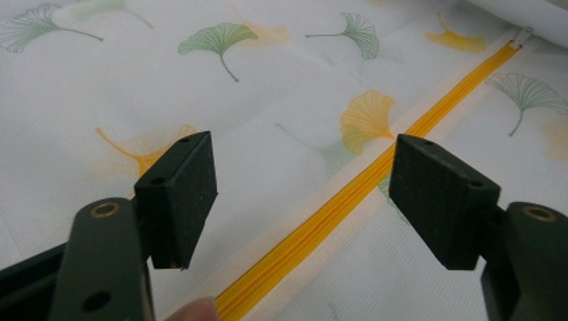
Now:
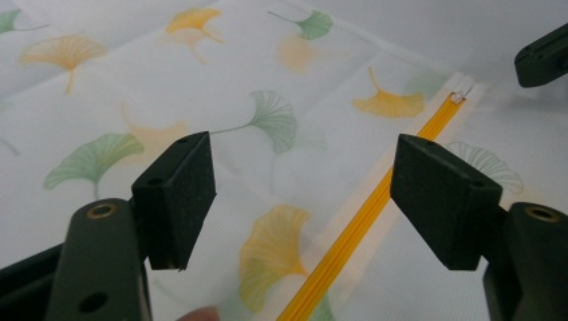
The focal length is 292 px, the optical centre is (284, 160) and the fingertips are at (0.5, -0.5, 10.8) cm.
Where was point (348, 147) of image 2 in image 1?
[422, 65]
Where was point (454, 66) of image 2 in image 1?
[514, 20]
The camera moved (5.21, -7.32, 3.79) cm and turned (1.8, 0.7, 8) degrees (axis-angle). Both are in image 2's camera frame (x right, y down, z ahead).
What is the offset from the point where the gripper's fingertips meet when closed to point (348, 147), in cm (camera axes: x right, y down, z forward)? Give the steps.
In image 1: (422, 65)
Lens distortion: small
Without the rotation = (422, 65) rotated by (-1.8, -0.7, -8) degrees = (403, 58)
Disparity in y = 58 - 147 = -89 px
Pixels from centre = 58 - 160 = -102 px
Depth = (focal length · move down - pixels from centre · move ahead) / disparity = (292 · (-7.32) - (-102) · 3.79) / (-89) = (-2137.44 - (-386.58)) / (-89) = -1750.86 / (-89) = 19.7 cm
Right of the camera = (x - centre x) · depth / focal length = (348 - 284) · 19.7 / 292 = 4.3 cm
Down from the camera = (y - centre y) · depth / focal length = (147 - 160) · 19.7 / 292 = -0.9 cm
From the fingertips = (right, down, depth) - fingertips = (4.3, -0.9, 19.7) - (0.5, -0.5, 10.8) = (3.8, -0.4, 8.9) cm
Between the fingers? no
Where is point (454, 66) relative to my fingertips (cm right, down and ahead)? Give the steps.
In image 1: (514, 20)
Lens distortion: small
Without the rotation = (514, 20) rotated by (-1.8, -0.7, -8) degrees = (484, 3)
Disparity in y = 3 - 66 = -63 px
Pixels from centre = 3 - 160 = -157 px
Depth = (focal length · move down - pixels from centre · move ahead) / disparity = (292 · (-7.32) - (-157) · 3.79) / (-63) = (-2137.44 - (-595.03)) / (-63) = -1542.41 / (-63) = 24.5 cm
Right of the camera ≈ 14.5 cm
Down from the camera ≈ -8.0 cm
From the fingertips = (right, down, depth) - fingertips = (14.5, -8.0, 24.5) - (0.5, -0.5, 10.8) = (14.0, -7.5, 13.7) cm
Between the fingers? no
